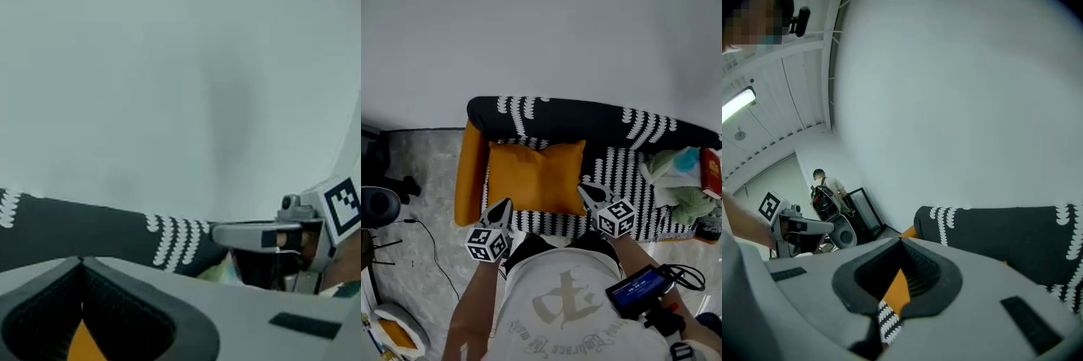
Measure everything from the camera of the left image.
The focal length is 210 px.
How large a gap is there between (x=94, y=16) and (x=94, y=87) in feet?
0.598

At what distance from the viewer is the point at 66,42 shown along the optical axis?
0.387 m

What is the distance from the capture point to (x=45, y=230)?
488 mm

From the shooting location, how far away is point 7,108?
1.190ft

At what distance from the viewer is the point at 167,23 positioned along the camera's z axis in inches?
20.31

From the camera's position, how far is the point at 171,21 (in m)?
0.521

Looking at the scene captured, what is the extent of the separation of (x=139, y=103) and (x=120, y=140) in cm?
12.0

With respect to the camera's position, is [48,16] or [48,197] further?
[48,197]

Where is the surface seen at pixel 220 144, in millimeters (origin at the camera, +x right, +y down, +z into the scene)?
(142, -127, 804)

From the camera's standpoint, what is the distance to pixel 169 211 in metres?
0.786

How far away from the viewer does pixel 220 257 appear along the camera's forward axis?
3.239 feet

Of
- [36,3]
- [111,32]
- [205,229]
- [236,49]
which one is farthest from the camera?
[205,229]

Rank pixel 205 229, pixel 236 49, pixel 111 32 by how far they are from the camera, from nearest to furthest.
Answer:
pixel 111 32 < pixel 236 49 < pixel 205 229

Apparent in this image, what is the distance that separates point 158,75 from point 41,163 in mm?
407

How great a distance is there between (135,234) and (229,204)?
453 millimetres

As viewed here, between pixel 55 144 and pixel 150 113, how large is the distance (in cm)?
28.5

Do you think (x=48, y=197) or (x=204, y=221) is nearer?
(x=48, y=197)

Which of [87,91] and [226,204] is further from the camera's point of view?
[226,204]

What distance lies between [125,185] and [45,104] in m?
0.341

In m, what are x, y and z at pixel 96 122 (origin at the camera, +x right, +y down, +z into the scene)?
(-0.211, -0.152, 0.513)

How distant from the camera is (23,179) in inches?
17.74

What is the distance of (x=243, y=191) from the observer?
3.263 ft

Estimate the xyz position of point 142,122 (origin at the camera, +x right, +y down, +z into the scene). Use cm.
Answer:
(-10.0, -16.3, 59.4)
